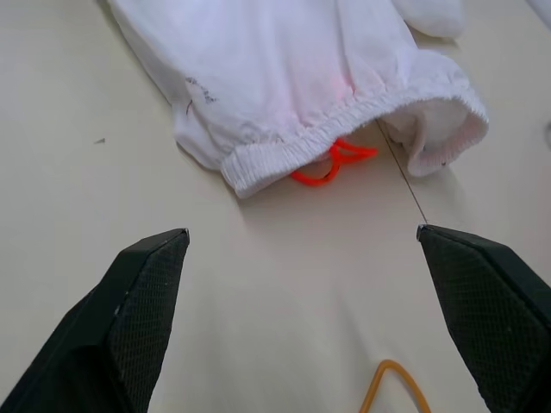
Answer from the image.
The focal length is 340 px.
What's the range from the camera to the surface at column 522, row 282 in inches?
Looking through the camera, the surface at column 522, row 282 is about 2.6in away.
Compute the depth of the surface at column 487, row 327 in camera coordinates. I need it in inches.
The surface at column 487, row 327 sits 2.8in from the camera.
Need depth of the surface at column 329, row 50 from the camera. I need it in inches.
The surface at column 329, row 50 is at a depth of 9.5in.
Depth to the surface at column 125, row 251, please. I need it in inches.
The camera sees the surface at column 125, row 251 at a depth of 3.0in.
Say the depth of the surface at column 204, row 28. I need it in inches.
The depth of the surface at column 204, row 28 is 9.3in.
